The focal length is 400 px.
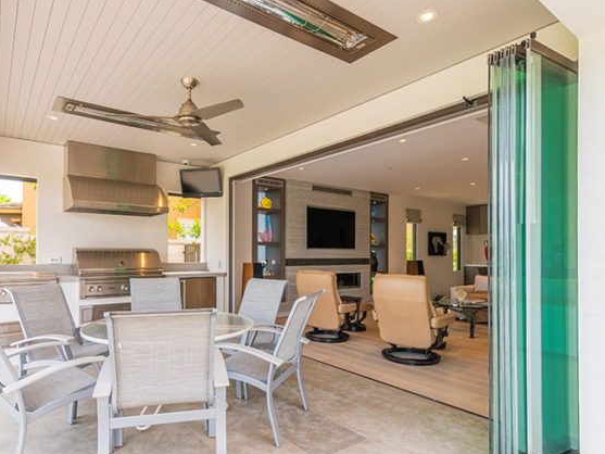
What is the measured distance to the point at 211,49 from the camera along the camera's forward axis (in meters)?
2.90

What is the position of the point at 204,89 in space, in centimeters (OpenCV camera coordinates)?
(-90, -124, 357)

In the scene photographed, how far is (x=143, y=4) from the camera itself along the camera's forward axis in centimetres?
235

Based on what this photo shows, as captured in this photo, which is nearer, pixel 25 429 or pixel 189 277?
pixel 25 429

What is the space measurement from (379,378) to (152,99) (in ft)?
11.4

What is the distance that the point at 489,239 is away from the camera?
2.27 m

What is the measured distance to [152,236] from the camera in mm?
5914

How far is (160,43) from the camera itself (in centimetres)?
279

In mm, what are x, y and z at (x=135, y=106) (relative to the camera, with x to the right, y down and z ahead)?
(-1718, -1224, 3942)

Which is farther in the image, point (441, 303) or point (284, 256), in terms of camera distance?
point (284, 256)

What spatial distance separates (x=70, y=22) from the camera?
2.47 m

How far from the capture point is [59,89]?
3.46 meters

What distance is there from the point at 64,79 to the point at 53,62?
32 cm

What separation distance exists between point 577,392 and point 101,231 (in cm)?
542

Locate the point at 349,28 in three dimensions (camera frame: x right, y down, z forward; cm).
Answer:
(28, -125, 261)

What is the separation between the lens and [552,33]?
280 cm

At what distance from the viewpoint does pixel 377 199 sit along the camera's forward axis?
9714 millimetres

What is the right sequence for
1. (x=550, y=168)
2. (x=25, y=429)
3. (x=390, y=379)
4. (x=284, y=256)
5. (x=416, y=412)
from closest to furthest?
1. (x=25, y=429)
2. (x=550, y=168)
3. (x=416, y=412)
4. (x=390, y=379)
5. (x=284, y=256)

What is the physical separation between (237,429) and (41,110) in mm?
3678

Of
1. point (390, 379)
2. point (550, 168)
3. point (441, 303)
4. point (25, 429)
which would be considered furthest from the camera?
point (441, 303)

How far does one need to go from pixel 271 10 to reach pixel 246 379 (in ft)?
7.48

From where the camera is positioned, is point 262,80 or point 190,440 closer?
point 190,440

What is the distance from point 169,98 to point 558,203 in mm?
3234
